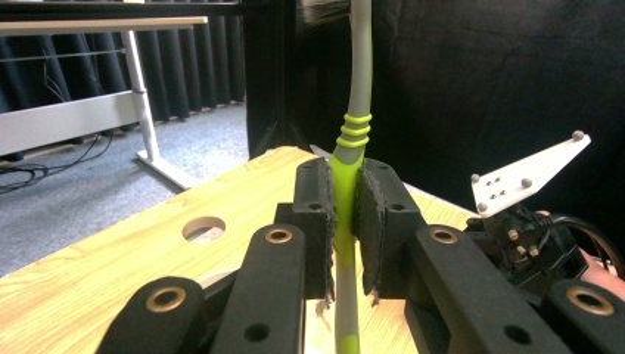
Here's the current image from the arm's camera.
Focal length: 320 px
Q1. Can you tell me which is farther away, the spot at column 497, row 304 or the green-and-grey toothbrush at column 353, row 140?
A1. That would be the green-and-grey toothbrush at column 353, row 140.

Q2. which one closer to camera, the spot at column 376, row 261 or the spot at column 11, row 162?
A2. The spot at column 376, row 261 is in front.

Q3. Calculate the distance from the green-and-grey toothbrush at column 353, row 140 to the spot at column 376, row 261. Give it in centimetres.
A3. approx 3.8 cm

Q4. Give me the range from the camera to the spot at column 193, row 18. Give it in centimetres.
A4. The depth is 109.4 cm.

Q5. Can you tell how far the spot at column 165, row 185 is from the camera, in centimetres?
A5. 155.6 cm or so.

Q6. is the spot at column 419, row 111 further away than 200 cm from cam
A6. no

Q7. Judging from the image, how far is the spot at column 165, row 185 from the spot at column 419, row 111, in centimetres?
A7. About 120.6 cm.

